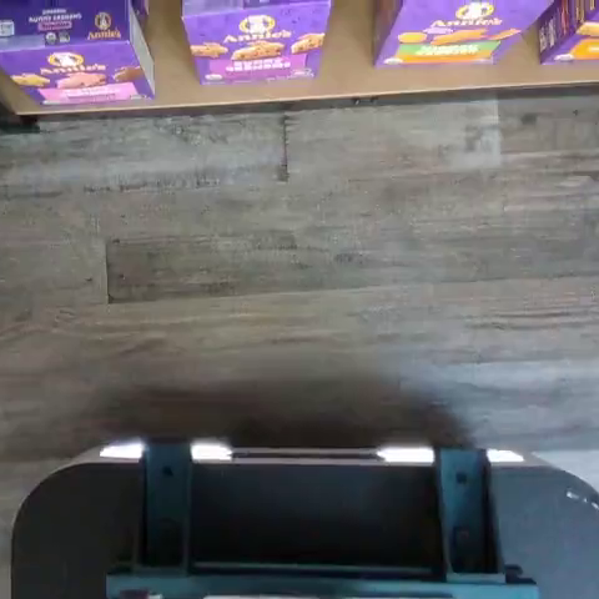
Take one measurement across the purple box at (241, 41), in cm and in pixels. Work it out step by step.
Real size ≈ 13.9 cm
Edges: (189, 41), (322, 41)
Size in the image = 322 - 189 = 133 px
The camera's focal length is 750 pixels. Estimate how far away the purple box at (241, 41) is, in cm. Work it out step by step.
Distance = focal length * real size / size in the image = 750 * 13.9 / 133 = 78.4 cm
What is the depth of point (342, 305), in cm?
94.7
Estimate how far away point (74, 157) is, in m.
0.98
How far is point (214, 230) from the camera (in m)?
0.96
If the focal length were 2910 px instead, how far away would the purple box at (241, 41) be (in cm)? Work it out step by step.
Distance = focal length * real size / size in the image = 2910 * 13.9 / 133 = 304.1 cm
